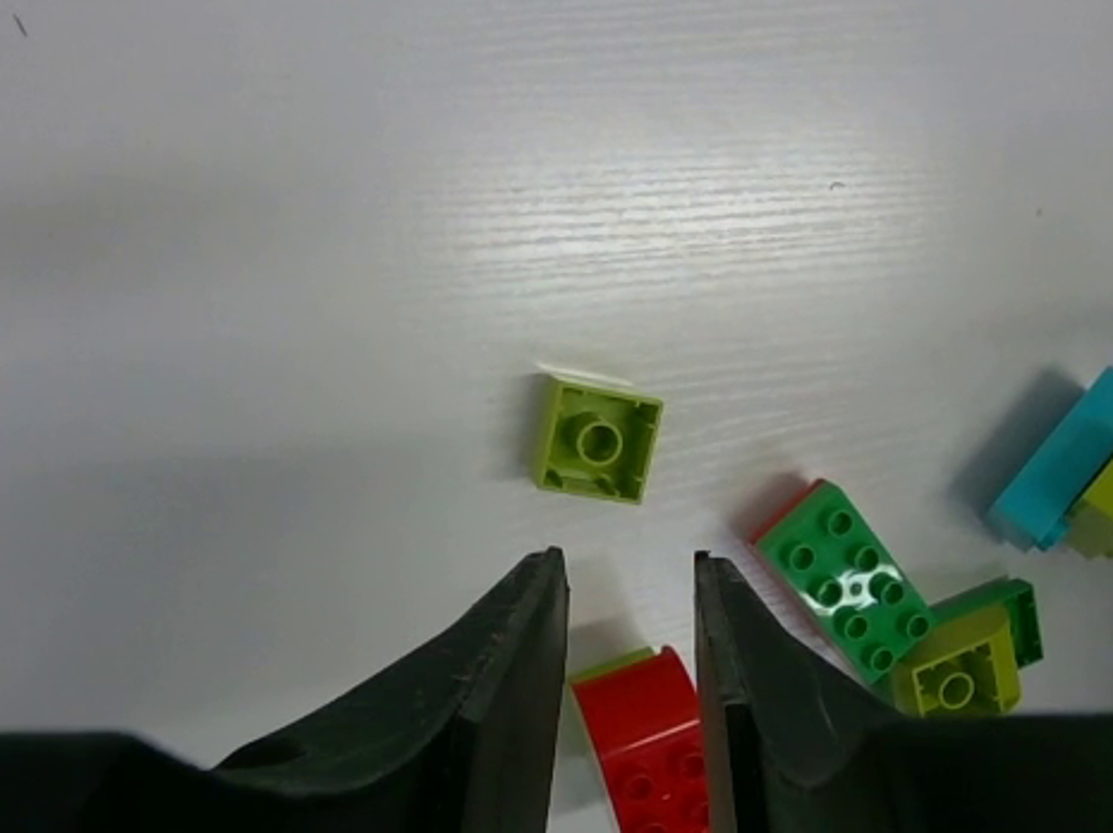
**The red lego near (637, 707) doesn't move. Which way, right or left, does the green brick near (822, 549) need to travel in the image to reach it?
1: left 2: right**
1: left

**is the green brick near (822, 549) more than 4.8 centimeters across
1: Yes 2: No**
2: No

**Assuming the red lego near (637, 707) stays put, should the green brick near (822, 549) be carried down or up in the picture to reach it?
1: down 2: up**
1: down

